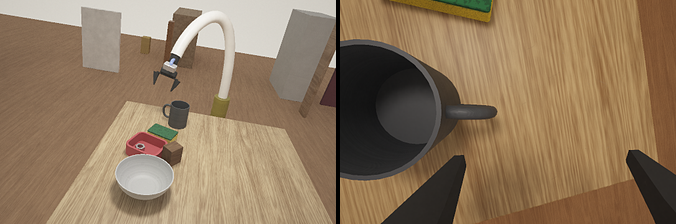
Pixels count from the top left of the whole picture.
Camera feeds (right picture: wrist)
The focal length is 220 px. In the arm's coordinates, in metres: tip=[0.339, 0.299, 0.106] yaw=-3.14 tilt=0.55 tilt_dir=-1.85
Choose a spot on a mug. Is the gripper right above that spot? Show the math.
Mug: pixel (388, 109)
Spot straight below the gripper: (512, 123)
Error right in the image ≈ -0.124 m
Error up in the image ≈ 0.020 m
Image right, in the arm's axes = (cos(yaw), sin(yaw)) = (cos(-3.14), sin(-3.14)) = (-1.000, -0.002)
Image up, in the arm's axes = (-sin(yaw), cos(yaw)) = (0.002, -1.000)
Move = error right × image right + error up × image up = -0.124 × (-1.000, -0.002) + 0.020 × (0.002, -1.000) = (0.124, -0.020) m
New position = tip + move = (0.339, 0.299) + (0.124, -0.020) = (0.463, 0.279) m
Length of the move = √(0.124² + (-0.020)²) = 0.126 m
Lined up (within 0.02 m)? 0.126 ≥ 0.02, so no
